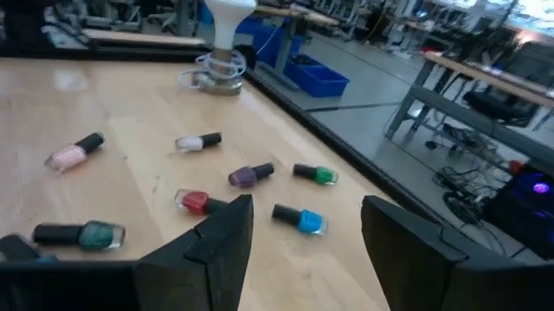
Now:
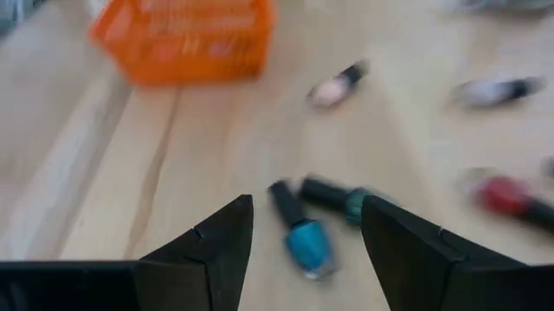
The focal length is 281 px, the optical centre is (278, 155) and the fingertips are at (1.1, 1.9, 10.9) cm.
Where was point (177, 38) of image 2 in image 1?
out of view
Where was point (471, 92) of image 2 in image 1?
[184, 142]
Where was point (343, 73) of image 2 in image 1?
[77, 144]
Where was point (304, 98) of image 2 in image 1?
[42, 165]
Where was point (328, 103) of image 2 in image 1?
[65, 167]
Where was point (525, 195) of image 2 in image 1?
[213, 200]
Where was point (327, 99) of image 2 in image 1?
[64, 164]
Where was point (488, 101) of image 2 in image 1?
[197, 147]
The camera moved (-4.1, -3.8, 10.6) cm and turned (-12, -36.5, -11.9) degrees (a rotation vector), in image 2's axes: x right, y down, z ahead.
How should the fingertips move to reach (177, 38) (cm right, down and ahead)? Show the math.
In image 1: out of view, so can't triangulate
Depth by eye ≈ 22.3 cm
Right of the camera = (x - centre x) × depth / focal length = (177 - 278) × 22.3 / 281 = -8.0 cm
Down from the camera = (y - centre y) × depth / focal length = (38 - 155) × 22.3 / 281 = -9.3 cm
From the fingertips = (right, down, depth) - fingertips = (-8.0, -9.3, 22.3) - (1.1, 1.9, 10.9) = (-9.1, -11.2, 11.4) cm
If I closed now, would that point be between the fingertips? no
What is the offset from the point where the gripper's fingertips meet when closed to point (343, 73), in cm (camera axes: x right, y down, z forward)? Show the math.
In image 1: (77, 144)
Lens distortion: small
With the camera's turn undone = (77, 144) rotated by (12, 36.5, 11.9) degrees = (290, 72)
Shift in x = 290 - 343 = -53 px
Pixels from centre = 290 - 278 = 12 px
Depth = (focal length × move right - pixels from centre × move ahead) / shift = (281 × (-4.1) - 12 × 10.6) / (-53) = (-1152.1 - 127.2) / (-53) = -1279.3 / (-53) = 24.1 cm
Right of the camera = (x - centre x) × depth / focal length = (343 - 278) × 24.1 / 281 = 5.6 cm
Down from the camera = (y - centre y) × depth / focal length = (73 - 155) × 24.1 / 281 = -7.0 cm
From the fingertips = (right, down, depth) - fingertips = (5.6, -7.0, 24.1) - (1.1, 1.9, 10.9) = (4.5, -8.9, 13.2) cm
If I closed now, would that point be between the fingertips? no
